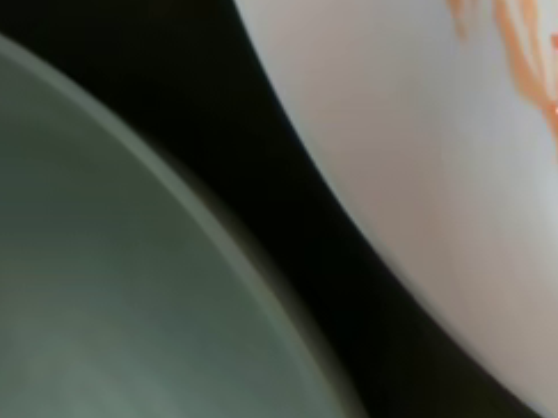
depth at pixel (243, 334) - 4.2 in
farther one between pixel (1, 343) and pixel (238, 352) - pixel (1, 343)
which farther pixel (419, 108) or pixel (65, 275) - pixel (65, 275)
direct distance pixel (65, 275)–pixel (113, 131) - 1.0 in
pixel (154, 186) depth - 4.3 in
